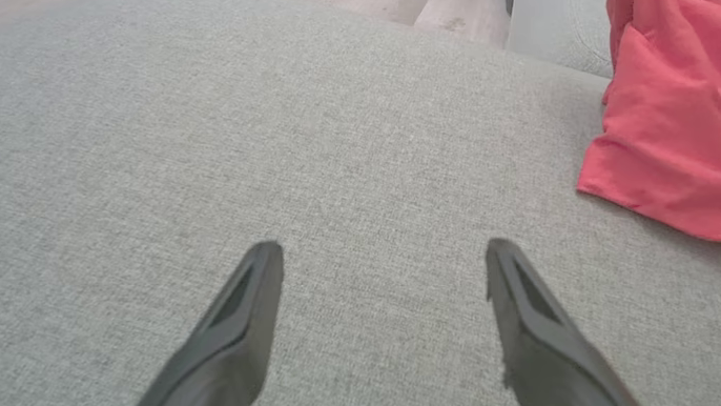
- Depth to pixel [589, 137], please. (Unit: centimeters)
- 30.8 centimeters or so.
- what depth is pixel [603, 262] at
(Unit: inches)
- Looks like 8.7 inches.
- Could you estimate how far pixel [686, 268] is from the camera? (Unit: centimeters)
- Roughly 22.6 centimeters.
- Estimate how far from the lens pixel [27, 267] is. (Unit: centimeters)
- Somewhere near 18.6 centimeters.
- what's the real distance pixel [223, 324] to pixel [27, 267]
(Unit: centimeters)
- Estimated: 14.1 centimeters.
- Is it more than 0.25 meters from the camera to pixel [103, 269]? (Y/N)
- N
